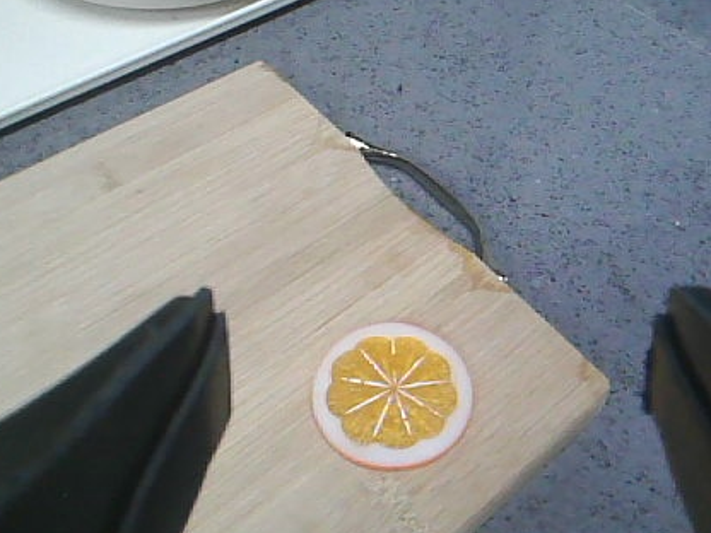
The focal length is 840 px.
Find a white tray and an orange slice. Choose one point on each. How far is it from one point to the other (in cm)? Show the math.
White tray: at (0, 50), depth ≈ 44.7 cm
Orange slice: at (392, 400), depth ≈ 30.6 cm
Offset across the image ≈ 25.9 cm
Depth offset = 44.7 - 30.6 = 14.1 cm
Straight-line distance = √(offset across the image² + depth offset²) = √(25.9² + 14.1²) = 29.5 cm
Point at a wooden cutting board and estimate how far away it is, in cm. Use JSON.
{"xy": [228, 190], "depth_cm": 37.3}
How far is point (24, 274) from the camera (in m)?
0.339
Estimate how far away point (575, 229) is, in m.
0.390
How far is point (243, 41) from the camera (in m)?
0.469
